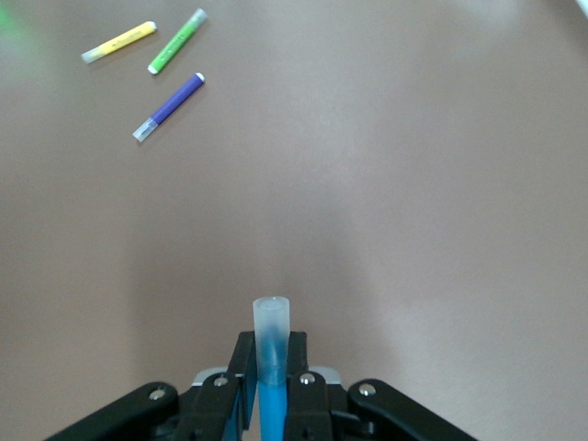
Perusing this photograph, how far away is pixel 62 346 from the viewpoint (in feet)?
1.364

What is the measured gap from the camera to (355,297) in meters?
0.369

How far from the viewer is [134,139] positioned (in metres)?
0.510

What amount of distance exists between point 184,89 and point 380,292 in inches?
15.29

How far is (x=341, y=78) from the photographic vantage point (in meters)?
0.473

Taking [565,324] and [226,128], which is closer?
[565,324]

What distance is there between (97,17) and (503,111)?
2.223 feet

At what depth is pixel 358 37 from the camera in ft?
1.615

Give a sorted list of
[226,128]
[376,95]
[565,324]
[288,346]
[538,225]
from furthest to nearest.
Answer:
[226,128], [376,95], [538,225], [565,324], [288,346]

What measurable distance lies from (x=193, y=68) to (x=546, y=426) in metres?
0.597

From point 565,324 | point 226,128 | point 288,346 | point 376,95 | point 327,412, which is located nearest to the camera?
point 327,412

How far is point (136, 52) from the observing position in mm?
575

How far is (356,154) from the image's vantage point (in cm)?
42.8

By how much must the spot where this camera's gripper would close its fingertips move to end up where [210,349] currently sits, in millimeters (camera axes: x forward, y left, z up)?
(216, 81, -77)

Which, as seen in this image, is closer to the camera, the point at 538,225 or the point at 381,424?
the point at 381,424

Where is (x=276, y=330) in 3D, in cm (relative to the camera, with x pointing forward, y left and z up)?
(15.0, 0.8, -4.6)

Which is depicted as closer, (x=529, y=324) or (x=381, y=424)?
(x=381, y=424)

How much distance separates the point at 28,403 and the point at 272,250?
0.326m

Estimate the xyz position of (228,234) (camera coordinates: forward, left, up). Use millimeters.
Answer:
(425, 81, -15)

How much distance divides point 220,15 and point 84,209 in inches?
14.48

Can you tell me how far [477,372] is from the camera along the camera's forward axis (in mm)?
323

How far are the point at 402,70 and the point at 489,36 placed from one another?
0.116 meters

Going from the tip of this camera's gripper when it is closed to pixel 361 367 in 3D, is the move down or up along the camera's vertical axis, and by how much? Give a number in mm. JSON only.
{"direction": "down", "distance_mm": 82}

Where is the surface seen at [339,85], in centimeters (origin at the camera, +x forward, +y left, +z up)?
(46.9, -5.7, 18.0)

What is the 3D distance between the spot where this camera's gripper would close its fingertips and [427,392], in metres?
0.230

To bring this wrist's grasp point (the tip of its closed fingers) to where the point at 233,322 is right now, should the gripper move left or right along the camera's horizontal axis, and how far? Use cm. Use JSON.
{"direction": "left", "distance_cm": 5.7}

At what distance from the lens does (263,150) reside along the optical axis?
0.458 metres
